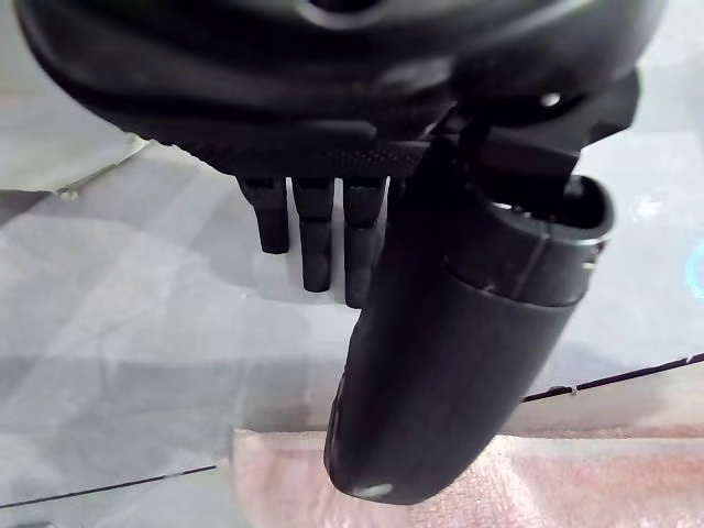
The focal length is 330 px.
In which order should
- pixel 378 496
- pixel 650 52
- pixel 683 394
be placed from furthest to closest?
pixel 683 394 > pixel 650 52 > pixel 378 496

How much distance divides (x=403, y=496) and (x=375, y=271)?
0.199 ft

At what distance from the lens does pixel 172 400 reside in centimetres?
24.9

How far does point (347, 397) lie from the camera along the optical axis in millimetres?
84

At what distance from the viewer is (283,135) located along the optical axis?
6.0 cm

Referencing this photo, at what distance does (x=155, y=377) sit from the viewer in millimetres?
248

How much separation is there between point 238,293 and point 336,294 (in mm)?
68

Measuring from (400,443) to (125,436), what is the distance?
292 mm

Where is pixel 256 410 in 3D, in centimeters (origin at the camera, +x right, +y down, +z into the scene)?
(-7.7, 9.2, 23.2)

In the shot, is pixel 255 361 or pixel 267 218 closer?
pixel 267 218

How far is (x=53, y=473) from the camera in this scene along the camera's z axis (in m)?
0.299

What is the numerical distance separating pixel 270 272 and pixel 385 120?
0.170 m

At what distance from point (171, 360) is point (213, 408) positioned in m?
0.047

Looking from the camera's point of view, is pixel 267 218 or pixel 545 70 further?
pixel 267 218

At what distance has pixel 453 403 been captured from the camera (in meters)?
0.066

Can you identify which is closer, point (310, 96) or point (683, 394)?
point (310, 96)

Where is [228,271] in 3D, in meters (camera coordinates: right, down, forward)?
(-0.090, -0.004, 0.216)

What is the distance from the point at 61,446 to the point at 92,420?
0.055m

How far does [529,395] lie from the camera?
0.625 feet

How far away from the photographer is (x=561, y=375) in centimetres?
18.5

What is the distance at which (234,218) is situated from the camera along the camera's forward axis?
0.676 feet

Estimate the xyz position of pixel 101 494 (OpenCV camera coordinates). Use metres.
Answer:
(-0.231, 0.189, 0.288)

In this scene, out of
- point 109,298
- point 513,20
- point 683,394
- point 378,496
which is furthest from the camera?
point 109,298
